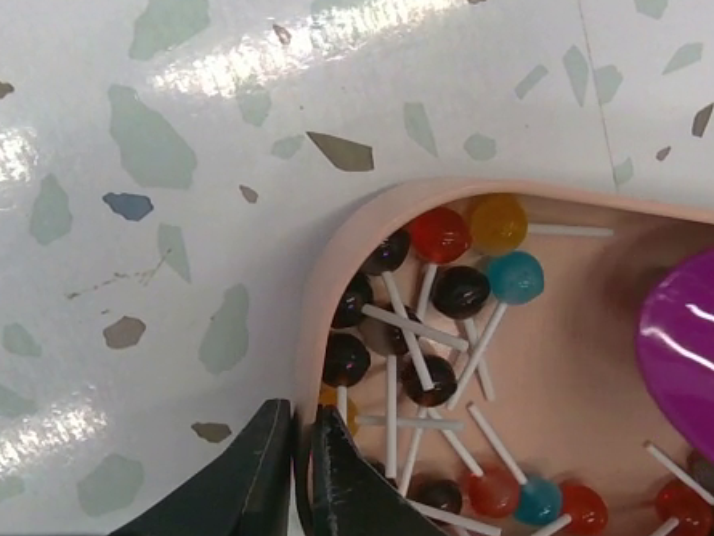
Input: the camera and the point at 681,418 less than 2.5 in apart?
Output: no
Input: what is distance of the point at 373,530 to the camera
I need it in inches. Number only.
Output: 2.9
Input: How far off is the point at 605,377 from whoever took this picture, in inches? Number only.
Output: 7.3
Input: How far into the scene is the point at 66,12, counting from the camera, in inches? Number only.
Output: 5.4
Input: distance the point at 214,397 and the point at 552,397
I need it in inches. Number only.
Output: 3.8
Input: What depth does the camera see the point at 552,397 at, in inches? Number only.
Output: 7.2
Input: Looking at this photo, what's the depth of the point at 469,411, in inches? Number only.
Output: 6.9
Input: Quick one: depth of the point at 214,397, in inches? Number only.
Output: 6.4
